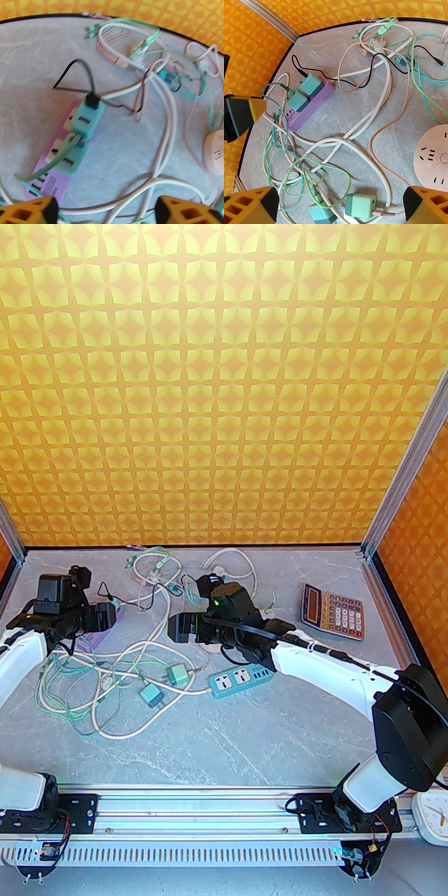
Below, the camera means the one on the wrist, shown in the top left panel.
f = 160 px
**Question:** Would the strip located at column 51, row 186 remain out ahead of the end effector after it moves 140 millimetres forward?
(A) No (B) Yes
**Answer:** (A)

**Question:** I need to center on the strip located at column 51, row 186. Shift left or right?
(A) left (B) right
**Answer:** (A)

